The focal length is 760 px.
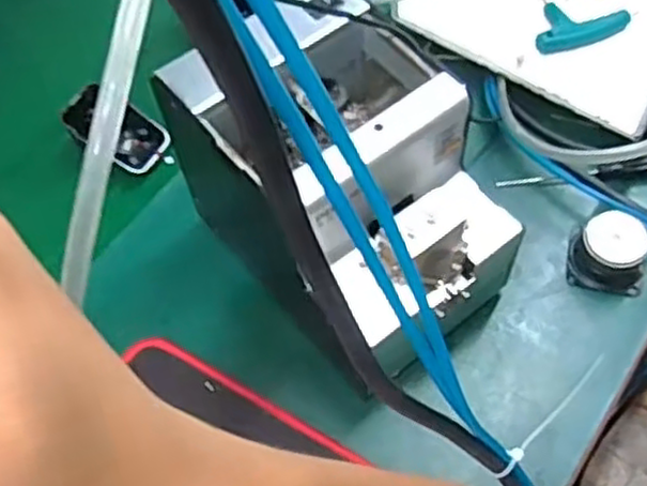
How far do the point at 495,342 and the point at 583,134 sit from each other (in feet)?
0.573

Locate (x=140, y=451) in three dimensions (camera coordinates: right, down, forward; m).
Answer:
(-0.044, 0.051, 0.186)

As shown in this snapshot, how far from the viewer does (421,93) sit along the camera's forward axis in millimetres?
414

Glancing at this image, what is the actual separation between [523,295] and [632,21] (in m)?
0.240

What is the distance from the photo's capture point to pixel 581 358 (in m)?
0.479

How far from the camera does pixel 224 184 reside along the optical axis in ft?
1.347

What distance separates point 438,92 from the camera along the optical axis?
415 mm

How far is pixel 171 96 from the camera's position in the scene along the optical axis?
0.422 m

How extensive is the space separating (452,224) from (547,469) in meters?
0.163

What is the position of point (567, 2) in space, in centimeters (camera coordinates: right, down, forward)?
(19.5, -19.0, 61.5)

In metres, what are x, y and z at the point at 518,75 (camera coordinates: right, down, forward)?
(0.145, -0.123, 0.570)

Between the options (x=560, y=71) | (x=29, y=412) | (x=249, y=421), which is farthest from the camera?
(x=560, y=71)

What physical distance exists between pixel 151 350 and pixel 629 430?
2.872ft

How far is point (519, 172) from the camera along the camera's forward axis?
0.566 m

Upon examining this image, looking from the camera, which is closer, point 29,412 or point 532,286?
point 29,412

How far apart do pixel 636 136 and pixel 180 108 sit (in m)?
0.319

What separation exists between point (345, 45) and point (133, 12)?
22.2 cm

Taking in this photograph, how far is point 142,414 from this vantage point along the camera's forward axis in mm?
197

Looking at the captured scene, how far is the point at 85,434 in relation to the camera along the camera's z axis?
0.556 feet

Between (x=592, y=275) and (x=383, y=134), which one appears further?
(x=592, y=275)

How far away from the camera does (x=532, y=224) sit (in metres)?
0.553

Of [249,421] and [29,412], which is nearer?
[29,412]

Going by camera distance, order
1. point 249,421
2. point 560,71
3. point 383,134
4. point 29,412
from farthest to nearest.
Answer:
point 560,71 → point 249,421 → point 383,134 → point 29,412
